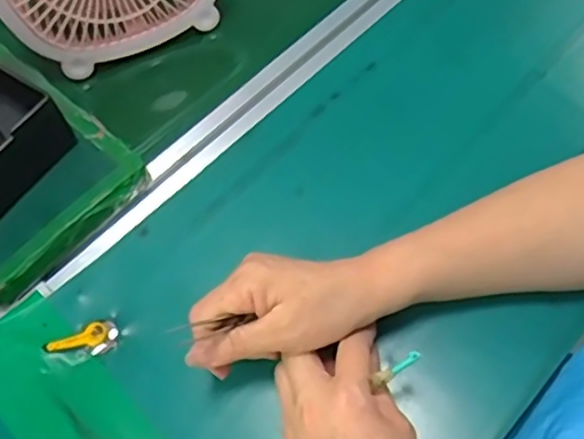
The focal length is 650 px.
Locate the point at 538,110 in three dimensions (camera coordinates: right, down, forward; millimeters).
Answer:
(223, -99, 564)

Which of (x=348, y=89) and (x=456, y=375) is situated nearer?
(x=456, y=375)

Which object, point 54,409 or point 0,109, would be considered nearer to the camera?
point 54,409

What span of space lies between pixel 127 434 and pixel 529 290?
0.288 meters

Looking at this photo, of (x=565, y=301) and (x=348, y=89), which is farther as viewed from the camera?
(x=348, y=89)

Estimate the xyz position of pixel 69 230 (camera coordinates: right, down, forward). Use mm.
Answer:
(-165, 7, 508)

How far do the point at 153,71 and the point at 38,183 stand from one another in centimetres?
17.0

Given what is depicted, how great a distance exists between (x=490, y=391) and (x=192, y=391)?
21.2cm

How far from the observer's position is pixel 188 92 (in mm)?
700

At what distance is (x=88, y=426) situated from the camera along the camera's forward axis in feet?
1.474

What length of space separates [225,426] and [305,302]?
11.5 cm

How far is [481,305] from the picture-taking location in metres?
0.454

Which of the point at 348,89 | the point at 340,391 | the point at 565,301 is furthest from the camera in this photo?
the point at 348,89

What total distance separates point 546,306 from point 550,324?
0.013 meters

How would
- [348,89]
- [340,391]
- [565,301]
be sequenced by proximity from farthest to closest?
[348,89] → [565,301] → [340,391]

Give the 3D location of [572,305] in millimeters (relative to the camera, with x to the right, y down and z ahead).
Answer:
(198, 61, 443)

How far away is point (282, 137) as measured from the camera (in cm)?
54.5

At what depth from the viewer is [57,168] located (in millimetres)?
538

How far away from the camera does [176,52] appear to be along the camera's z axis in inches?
24.59

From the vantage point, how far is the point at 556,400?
350mm

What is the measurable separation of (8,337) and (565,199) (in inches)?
15.71

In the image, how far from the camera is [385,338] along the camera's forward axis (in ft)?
1.512

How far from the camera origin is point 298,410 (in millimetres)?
398
